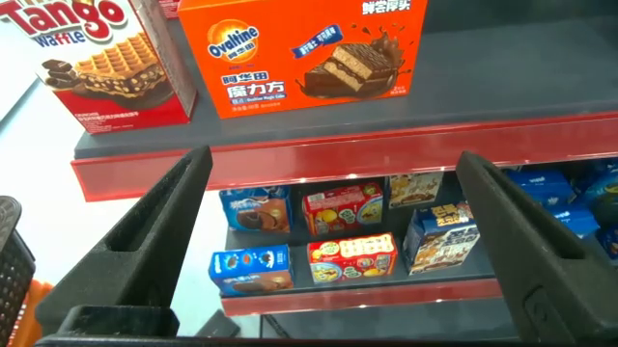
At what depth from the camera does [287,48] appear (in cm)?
20.6

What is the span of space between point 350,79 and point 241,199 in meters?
0.335

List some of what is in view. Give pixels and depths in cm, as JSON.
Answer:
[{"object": "orange wafer box", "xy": [299, 53], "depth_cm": 20.9}]

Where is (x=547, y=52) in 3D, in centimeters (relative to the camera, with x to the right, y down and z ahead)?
(19.8, -10.5, 25.8)

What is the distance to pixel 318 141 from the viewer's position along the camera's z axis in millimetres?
217

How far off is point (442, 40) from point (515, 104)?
8.5 cm

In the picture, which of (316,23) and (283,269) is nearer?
(316,23)

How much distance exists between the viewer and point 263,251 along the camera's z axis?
18.14 inches

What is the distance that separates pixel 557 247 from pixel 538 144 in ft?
0.572

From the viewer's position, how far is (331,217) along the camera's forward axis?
1.704 feet

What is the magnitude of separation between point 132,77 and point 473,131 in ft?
0.751

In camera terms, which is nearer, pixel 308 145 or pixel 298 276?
pixel 308 145

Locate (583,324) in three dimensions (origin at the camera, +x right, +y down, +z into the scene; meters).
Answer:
(0.058, 0.031, 0.067)

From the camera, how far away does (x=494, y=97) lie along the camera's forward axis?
23.5cm

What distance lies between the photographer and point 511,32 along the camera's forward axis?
0.894 ft

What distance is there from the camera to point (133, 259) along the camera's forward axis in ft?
0.245

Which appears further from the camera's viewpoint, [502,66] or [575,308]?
[502,66]

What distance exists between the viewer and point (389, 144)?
220mm
